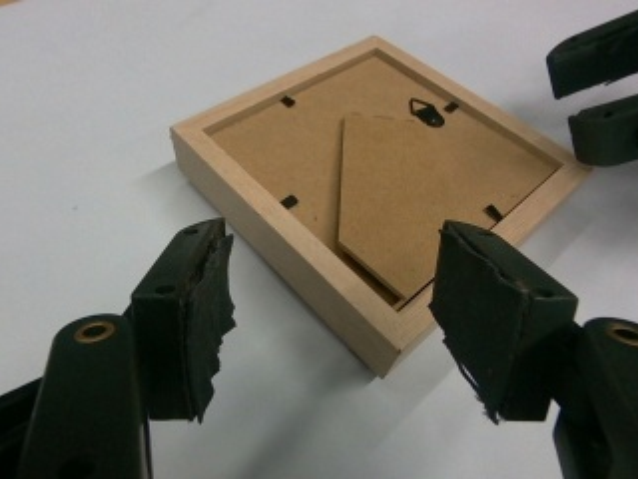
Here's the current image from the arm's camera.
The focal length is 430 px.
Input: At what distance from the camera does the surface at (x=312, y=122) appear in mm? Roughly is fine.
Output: The camera is 182 mm from the surface at (x=312, y=122).
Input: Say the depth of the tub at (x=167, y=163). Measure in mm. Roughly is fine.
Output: I can't find the tub in this picture.
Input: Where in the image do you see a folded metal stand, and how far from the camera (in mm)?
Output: I can't spot any folded metal stand.
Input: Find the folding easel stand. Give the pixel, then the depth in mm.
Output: (x=409, y=188), 159 mm
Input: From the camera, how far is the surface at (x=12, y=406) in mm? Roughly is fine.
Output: Depth: 59 mm.
